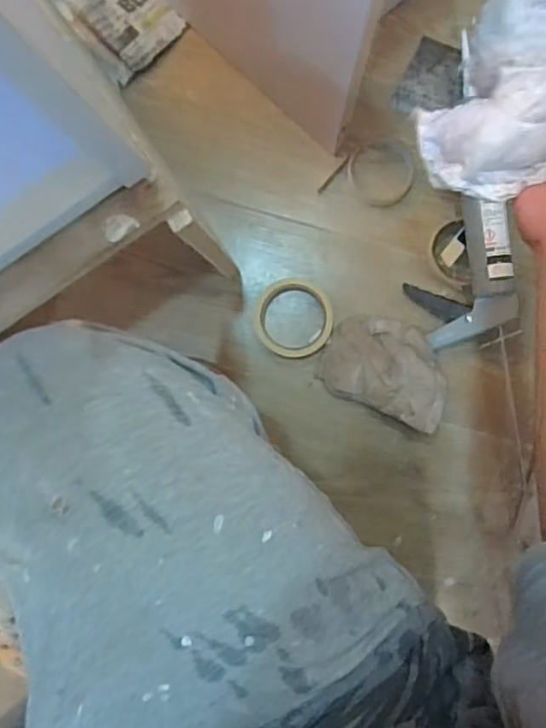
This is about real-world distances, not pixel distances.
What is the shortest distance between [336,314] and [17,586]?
529mm

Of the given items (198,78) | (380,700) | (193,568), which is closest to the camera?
(193,568)

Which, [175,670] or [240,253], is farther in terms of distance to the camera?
[240,253]

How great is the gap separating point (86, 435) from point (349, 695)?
219 millimetres

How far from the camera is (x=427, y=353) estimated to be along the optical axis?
716mm

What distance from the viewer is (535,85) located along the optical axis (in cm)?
40.9

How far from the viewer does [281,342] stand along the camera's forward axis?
2.526 feet

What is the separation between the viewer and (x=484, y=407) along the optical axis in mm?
734

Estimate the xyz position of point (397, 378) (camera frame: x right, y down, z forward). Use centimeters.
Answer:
(16.1, 1.9, 73.1)

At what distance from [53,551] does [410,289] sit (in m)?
0.553

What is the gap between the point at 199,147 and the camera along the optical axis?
753mm

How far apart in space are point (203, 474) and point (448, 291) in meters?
0.520

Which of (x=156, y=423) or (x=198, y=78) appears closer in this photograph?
(x=156, y=423)

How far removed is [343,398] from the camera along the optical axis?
75.3 centimetres

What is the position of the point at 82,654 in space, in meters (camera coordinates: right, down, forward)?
(-0.096, 0.150, 0.314)

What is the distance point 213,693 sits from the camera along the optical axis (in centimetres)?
32.6

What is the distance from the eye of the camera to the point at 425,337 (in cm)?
72.8

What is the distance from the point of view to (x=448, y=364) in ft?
2.465

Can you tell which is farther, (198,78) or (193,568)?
(198,78)

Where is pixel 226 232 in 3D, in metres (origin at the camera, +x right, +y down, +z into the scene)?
(-0.054, -0.166, 0.764)

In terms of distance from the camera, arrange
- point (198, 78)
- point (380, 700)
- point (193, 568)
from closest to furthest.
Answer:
point (193, 568)
point (380, 700)
point (198, 78)

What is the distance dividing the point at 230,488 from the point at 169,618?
0.072m

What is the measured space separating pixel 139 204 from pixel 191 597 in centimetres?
28.2
